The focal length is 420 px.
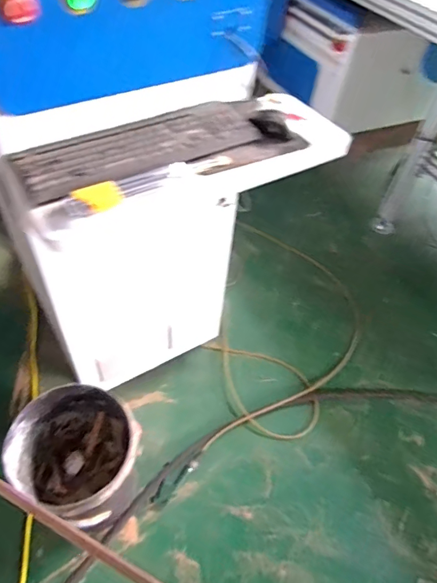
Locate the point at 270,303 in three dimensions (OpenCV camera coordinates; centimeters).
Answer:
(21.7, 5.2, 179.2)

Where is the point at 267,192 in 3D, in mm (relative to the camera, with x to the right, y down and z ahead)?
(215, -442, 1903)

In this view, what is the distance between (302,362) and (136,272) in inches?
32.83

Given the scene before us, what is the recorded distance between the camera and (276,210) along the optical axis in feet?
6.384

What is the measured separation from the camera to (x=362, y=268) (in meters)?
1.983

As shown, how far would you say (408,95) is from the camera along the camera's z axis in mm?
2069

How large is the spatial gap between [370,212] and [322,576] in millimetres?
1502

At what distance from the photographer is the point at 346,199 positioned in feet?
8.002

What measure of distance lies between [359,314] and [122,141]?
1.195m

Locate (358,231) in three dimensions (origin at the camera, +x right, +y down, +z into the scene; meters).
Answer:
(0.671, -0.290, 2.066)

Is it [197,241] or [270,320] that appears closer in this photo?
[197,241]

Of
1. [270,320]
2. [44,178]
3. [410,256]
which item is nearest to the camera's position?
[44,178]

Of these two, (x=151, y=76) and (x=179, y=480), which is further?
(x=179, y=480)

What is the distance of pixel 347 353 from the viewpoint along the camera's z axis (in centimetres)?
162.1

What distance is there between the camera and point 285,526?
1231 mm

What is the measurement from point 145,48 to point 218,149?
0.200m

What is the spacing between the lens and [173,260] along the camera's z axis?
3.932ft

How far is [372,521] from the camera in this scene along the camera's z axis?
126.3cm

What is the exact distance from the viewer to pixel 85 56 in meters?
0.638

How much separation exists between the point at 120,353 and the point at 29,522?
0.535m

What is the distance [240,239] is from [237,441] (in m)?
0.850

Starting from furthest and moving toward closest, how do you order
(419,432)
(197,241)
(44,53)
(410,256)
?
1. (410,256)
2. (419,432)
3. (197,241)
4. (44,53)

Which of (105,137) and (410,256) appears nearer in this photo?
(105,137)
